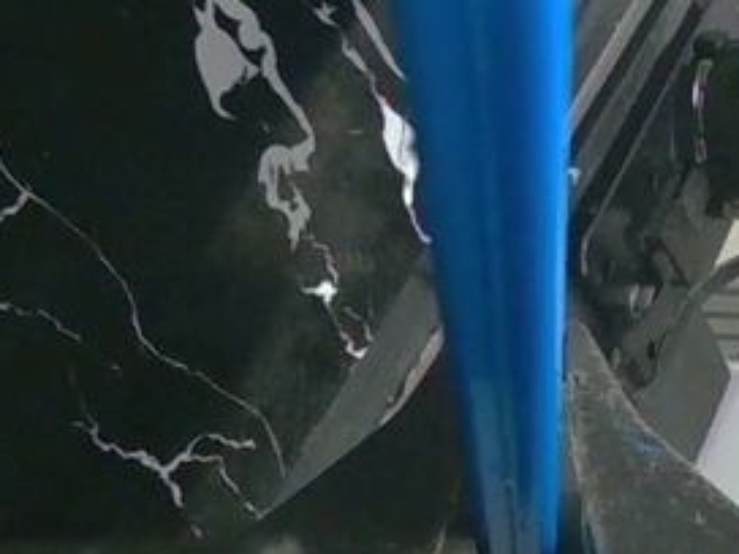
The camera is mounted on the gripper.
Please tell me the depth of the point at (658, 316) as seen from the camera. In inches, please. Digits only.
15.2

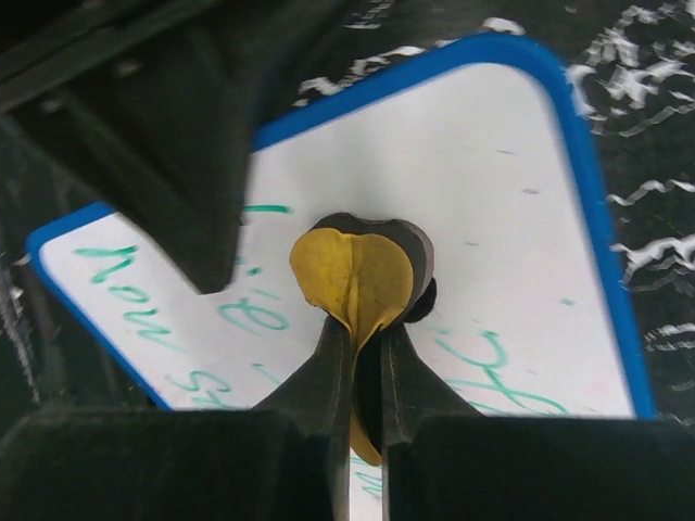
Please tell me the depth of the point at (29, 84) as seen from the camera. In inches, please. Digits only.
4.4

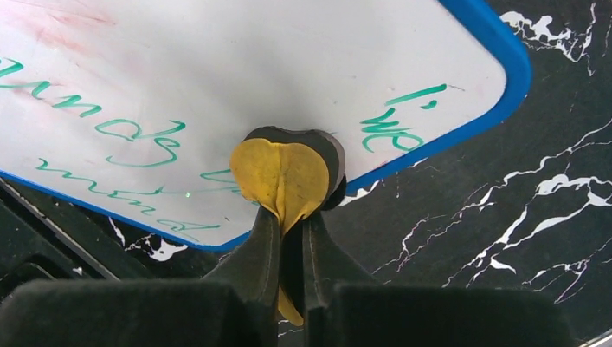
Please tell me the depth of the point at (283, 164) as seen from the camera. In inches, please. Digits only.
4.6

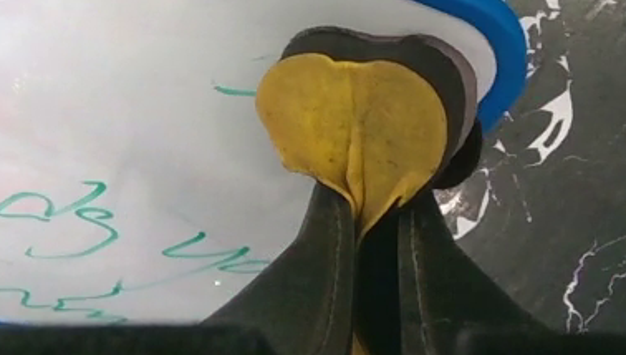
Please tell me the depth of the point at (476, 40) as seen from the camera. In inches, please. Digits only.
4.9

